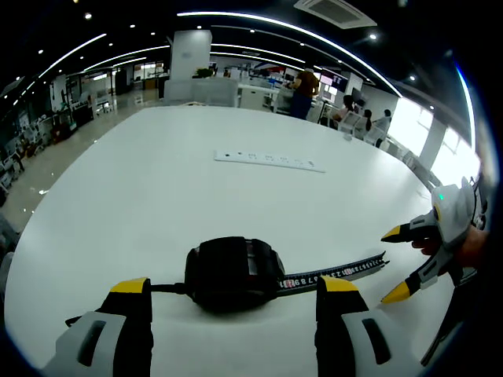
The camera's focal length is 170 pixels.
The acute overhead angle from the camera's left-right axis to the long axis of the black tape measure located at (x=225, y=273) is 6°.
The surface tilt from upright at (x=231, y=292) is 2°.
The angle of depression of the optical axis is 38°.
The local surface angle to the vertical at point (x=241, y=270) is 80°.
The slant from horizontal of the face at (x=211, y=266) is 32°.
